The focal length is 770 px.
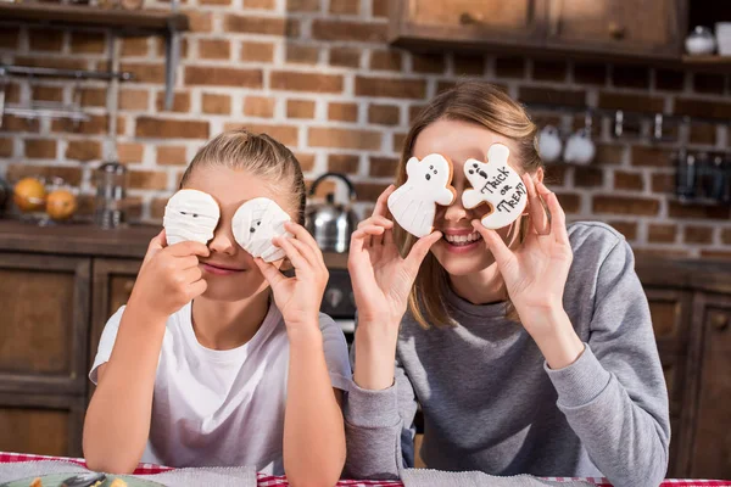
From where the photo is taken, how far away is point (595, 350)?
109 centimetres

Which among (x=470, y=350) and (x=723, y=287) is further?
(x=723, y=287)

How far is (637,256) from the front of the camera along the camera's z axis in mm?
2441

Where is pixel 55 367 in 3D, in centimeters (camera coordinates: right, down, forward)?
(-82, 33, 204)

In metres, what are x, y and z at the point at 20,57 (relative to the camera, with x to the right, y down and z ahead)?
(-1.10, -0.59, 2.45)

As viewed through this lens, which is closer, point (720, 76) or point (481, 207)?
point (481, 207)

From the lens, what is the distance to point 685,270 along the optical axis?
2133 millimetres

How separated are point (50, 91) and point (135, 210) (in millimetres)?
461

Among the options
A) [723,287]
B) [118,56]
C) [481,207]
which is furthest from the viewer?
[118,56]

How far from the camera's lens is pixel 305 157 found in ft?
8.31

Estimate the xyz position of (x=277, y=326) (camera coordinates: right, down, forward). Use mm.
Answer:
(-132, 125, 1151)

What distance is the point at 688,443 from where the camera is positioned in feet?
7.13

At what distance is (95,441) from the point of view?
891 mm

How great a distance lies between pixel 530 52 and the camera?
2.47 m

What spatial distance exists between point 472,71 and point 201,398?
1.81 meters

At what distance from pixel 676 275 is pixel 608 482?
1.36 m

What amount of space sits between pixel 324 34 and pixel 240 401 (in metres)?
1.68

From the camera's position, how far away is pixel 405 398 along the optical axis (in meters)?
1.14

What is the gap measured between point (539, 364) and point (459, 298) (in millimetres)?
158

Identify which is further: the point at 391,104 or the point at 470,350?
the point at 391,104

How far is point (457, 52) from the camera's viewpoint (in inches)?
102

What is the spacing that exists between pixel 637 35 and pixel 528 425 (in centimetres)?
167

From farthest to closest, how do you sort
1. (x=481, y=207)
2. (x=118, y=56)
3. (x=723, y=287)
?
(x=118, y=56)
(x=723, y=287)
(x=481, y=207)
